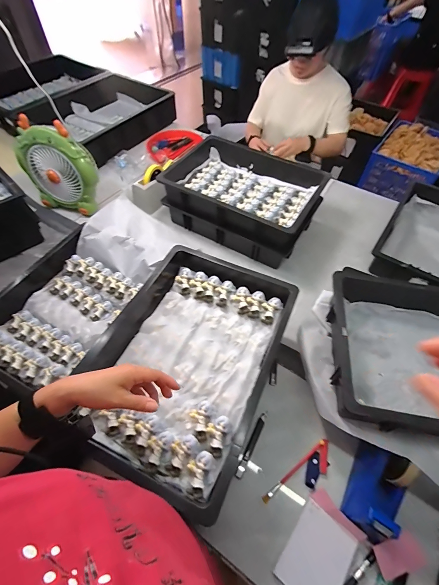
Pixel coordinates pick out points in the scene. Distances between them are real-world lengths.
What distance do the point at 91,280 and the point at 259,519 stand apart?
0.728 m

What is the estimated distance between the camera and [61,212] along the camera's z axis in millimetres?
1195

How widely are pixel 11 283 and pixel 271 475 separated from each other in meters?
0.932

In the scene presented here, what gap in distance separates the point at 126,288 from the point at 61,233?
0.500 metres

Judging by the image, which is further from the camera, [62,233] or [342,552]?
[62,233]

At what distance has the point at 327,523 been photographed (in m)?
0.499

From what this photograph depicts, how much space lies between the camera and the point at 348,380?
0.471m

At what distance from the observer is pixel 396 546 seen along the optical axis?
18.81 inches

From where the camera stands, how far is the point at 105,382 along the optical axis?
15.04 inches

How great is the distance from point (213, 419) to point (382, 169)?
2345 millimetres

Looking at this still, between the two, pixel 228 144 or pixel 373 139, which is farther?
pixel 373 139

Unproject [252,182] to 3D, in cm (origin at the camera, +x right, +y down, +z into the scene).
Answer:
(11.5, -37.9, 98.0)

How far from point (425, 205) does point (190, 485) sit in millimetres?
1130

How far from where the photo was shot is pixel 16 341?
715 mm

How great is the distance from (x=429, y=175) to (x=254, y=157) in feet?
5.460

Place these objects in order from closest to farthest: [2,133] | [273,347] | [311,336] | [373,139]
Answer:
[273,347] < [311,336] < [2,133] < [373,139]

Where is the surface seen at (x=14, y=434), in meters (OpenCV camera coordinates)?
(-0.258, 0.179, 0.358)

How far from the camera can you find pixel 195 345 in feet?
1.961

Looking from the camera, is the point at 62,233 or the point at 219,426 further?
the point at 62,233

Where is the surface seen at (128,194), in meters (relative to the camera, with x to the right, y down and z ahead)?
(-0.374, -0.405, 1.171)

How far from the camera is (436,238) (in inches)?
35.82

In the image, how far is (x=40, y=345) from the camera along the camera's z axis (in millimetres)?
735

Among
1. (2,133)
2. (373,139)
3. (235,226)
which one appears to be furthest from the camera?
(373,139)
